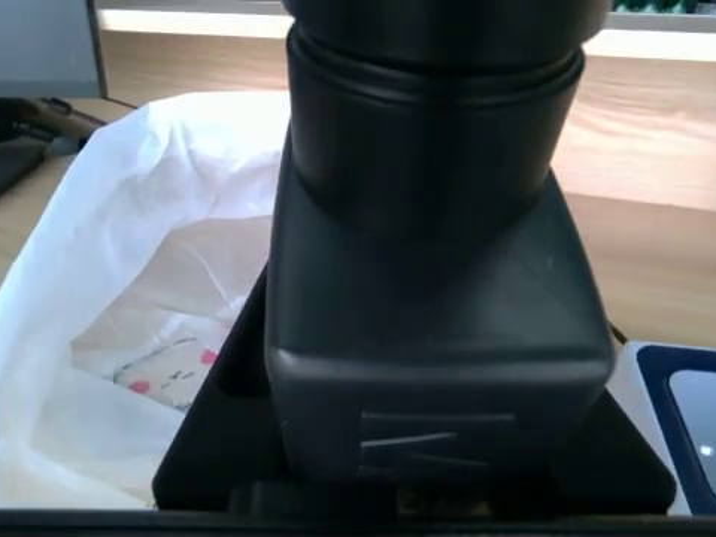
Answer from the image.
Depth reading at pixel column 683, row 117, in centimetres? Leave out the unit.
46

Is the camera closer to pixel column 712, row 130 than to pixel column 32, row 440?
No

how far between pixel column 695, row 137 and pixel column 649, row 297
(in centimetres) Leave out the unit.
20

